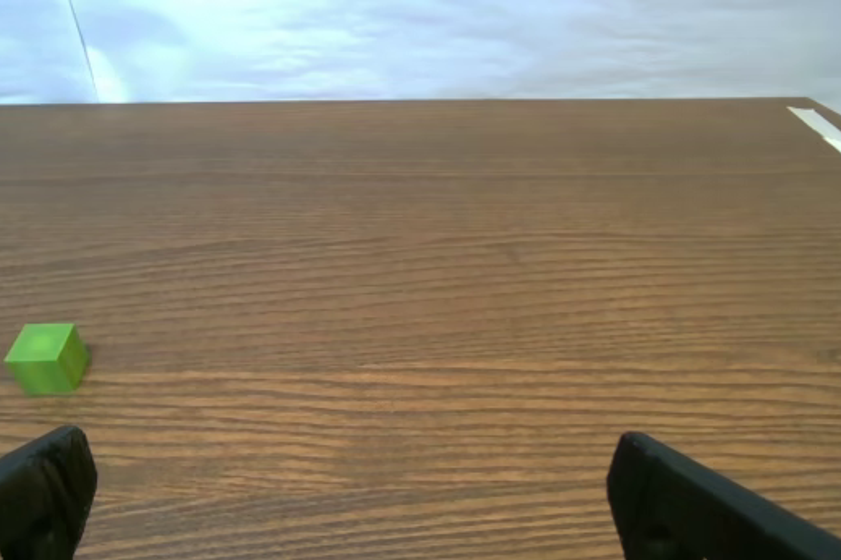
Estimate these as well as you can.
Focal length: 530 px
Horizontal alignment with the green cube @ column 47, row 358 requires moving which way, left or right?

left

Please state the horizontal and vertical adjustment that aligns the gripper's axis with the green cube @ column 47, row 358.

It's 15.5cm to the left and 8.0cm down in the gripper's frame.

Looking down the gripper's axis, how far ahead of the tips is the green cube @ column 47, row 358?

Close to 14.3cm.

